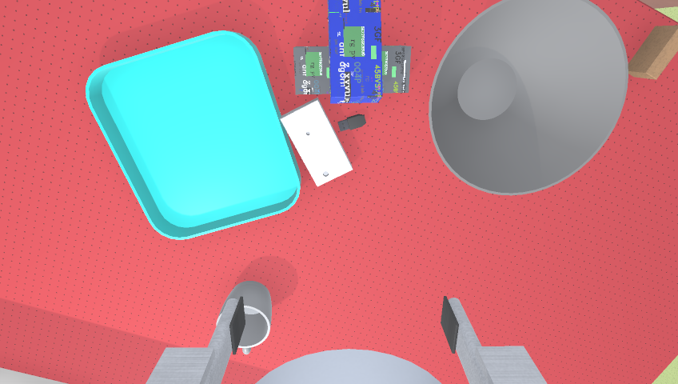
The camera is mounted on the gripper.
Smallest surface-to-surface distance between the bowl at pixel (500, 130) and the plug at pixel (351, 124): 0.09 m
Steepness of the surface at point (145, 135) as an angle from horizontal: 0 degrees
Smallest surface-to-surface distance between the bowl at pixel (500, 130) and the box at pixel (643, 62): 0.10 m
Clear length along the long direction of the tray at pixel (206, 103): 0.21 m
